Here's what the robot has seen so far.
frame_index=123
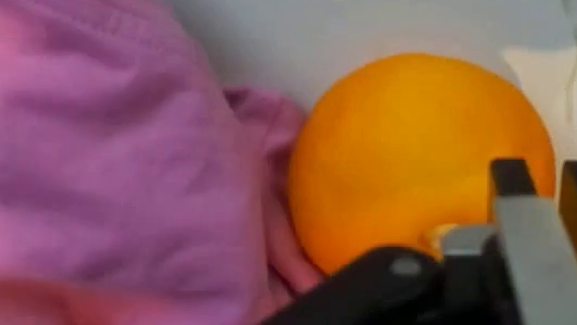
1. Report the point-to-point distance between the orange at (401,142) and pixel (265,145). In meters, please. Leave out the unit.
0.044
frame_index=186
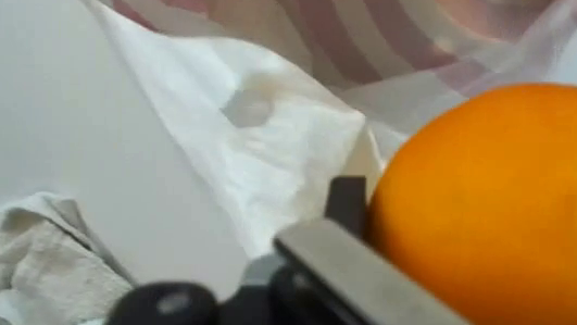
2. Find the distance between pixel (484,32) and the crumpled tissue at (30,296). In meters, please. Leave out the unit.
0.462
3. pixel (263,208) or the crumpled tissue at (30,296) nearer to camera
pixel (263,208)
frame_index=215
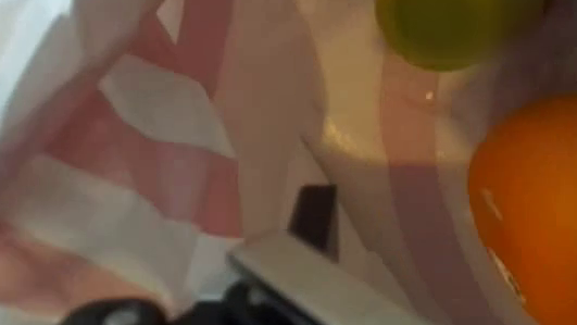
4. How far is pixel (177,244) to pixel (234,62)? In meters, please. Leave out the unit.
0.130
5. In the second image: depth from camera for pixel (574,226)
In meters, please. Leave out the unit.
0.125
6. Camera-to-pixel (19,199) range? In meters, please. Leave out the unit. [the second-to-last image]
0.731
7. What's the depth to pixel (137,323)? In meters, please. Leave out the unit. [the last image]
0.107
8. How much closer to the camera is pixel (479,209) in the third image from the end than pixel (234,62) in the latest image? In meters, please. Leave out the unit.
0.114
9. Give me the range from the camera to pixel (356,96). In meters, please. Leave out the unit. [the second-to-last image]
0.546
